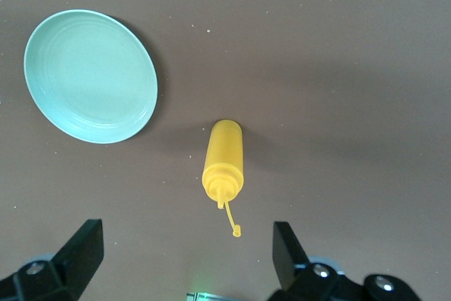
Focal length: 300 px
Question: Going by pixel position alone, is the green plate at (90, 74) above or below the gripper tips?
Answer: Above

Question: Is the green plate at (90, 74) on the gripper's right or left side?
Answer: Left

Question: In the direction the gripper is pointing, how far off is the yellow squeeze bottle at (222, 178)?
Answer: 6 in

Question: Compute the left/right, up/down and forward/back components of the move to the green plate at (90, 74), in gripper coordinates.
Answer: 7 in left; 4 in up; 12 in forward

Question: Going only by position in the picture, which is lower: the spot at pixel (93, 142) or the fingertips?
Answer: The fingertips

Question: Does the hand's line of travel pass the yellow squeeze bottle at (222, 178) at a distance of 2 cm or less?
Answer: No

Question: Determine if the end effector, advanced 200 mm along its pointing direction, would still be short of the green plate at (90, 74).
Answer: Yes

